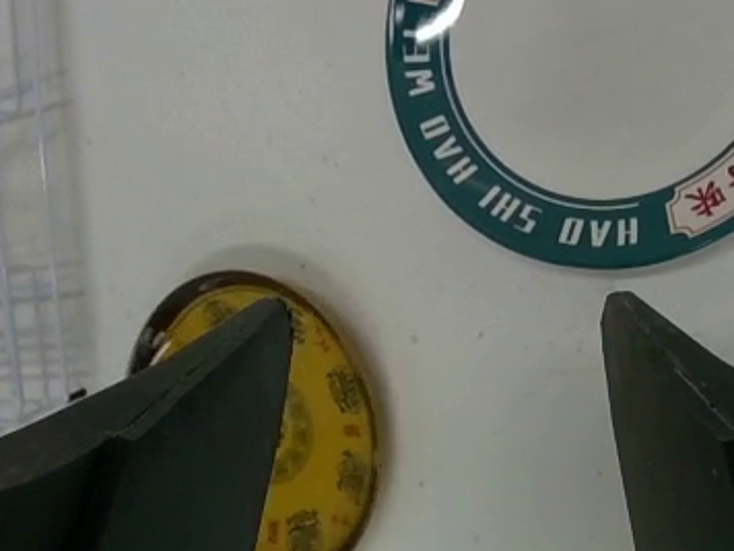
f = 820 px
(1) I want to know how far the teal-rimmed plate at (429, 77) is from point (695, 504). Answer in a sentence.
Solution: In the real scene, the teal-rimmed plate at (429, 77) and point (695, 504) are separated by 0.26 m, point to point.
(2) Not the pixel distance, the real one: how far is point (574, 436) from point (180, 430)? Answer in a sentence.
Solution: As the crow flies, point (574, 436) to point (180, 430) is 0.25 m.
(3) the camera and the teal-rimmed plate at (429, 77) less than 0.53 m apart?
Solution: yes
